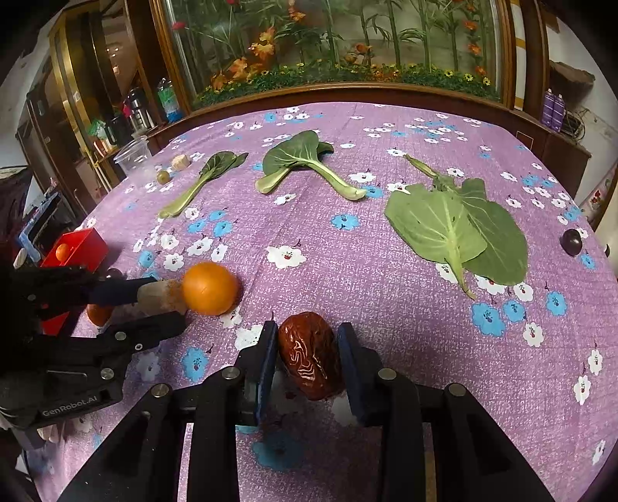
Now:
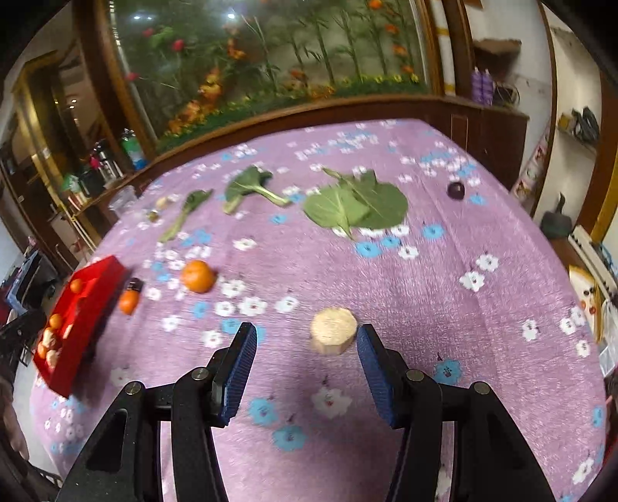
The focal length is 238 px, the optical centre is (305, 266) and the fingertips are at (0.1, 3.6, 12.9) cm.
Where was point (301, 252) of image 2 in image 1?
[383, 297]
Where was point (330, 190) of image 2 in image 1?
[433, 198]
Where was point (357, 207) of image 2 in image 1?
[472, 238]
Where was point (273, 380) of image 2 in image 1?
out of view
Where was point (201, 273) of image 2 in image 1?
[210, 294]
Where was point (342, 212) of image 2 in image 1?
[453, 241]
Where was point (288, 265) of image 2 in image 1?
[360, 321]
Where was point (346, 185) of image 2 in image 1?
[451, 194]
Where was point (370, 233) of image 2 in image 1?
[490, 288]
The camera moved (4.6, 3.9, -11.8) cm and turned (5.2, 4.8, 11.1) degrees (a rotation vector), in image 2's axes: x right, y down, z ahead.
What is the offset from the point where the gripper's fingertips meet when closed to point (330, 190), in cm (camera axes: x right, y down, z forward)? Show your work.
Same point in image 1: (433, 198)
Lens distortion: too large to triangulate
Depth by eye ≈ 29.8 cm
Right of the camera ≈ 3.2 cm
Down from the camera ≈ -9.8 cm
Offset = (right, down, depth) - fingertips = (3.2, -9.8, 29.8) - (0.1, 3.6, 12.9) = (3.1, -13.4, 16.9) cm
Between the fingers? no
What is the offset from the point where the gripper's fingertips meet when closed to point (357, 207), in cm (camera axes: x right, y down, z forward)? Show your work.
Same point in image 1: (472, 238)
Lens distortion: too large to triangulate
Depth by eye ≈ 27.5 cm
Right of the camera ≈ 6.3 cm
Down from the camera ≈ -7.0 cm
Offset = (right, down, depth) - fingertips = (6.3, -7.0, 27.5) - (0.1, 3.6, 12.9) = (6.2, -10.6, 14.6) cm
Between the fingers? no
